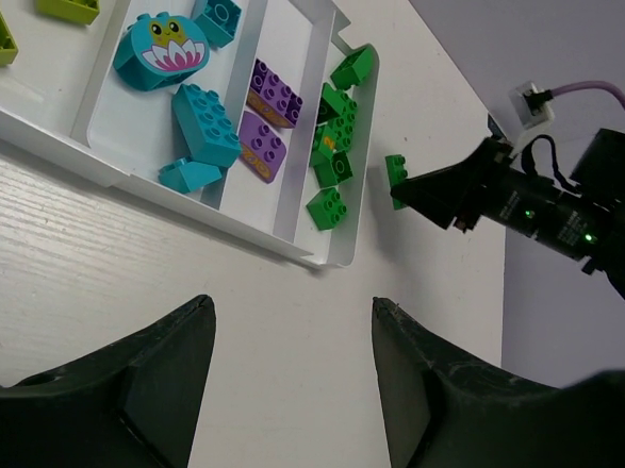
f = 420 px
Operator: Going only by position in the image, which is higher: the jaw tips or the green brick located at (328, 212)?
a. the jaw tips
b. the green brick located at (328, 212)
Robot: b
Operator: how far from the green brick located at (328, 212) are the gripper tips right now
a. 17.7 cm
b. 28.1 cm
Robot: b
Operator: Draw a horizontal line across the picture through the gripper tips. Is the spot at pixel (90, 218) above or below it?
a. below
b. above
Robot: b
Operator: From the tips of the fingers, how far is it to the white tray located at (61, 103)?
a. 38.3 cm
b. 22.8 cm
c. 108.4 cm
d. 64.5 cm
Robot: b
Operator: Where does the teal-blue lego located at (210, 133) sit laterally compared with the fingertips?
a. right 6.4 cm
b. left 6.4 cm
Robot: b
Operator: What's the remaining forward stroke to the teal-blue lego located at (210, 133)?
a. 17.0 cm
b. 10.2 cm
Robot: a
